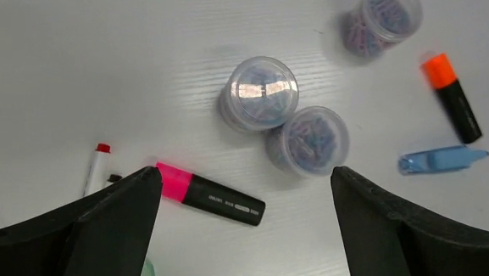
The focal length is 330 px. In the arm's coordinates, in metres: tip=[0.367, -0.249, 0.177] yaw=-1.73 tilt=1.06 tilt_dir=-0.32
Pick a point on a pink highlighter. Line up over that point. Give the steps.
Pink highlighter: pixel (185, 187)
Going straight down, the gripper lands at: (207, 179)
Offset right in the image ≈ -0.019 m
Offset up in the image ≈ -0.006 m
Image right, in the arm's axes = (cos(yaw), sin(yaw)) = (cos(-1.73), sin(-1.73)) = (-0.159, -0.987)
Image up, in the arm's axes = (-sin(yaw), cos(yaw)) = (0.987, -0.159)
Move = offset right × image right + offset up × image up = -0.019 × (-0.159, -0.987) + (-0.006) × (0.987, -0.159) = (-0.003, 0.020) m
Goal = tip + move = (0.367, -0.249) + (-0.003, 0.020) = (0.364, -0.229) m
Length of the move = √((-0.003)² + 0.020²) = 0.02022 m
Lined up already (within 0.02 m)? 0.02022 ≥ 0.02, so no
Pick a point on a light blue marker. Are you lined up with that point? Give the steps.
Light blue marker: pixel (456, 157)
Going straight down, the gripper lands at: (207, 179)
Offset right in the image ≈ 0.266 m
Offset up in the image ≈ 0.022 m
Image right, in the arm's axes = (cos(yaw), sin(yaw)) = (cos(-1.73), sin(-1.73)) = (-0.159, -0.987)
Image up, in the arm's axes = (-sin(yaw), cos(yaw)) = (0.987, -0.159)
Move = offset right × image right + offset up × image up = 0.266 × (-0.159, -0.987) + 0.022 × (0.987, -0.159) = (-0.021, -0.266) m
Goal = tip + move = (0.367, -0.249) + (-0.021, -0.266) = (0.346, -0.515) m
Length of the move = √((-0.021)² + (-0.266)²) = 0.267 m
Lined up (within 0.02 m)? 0.267 ≥ 0.02, so no
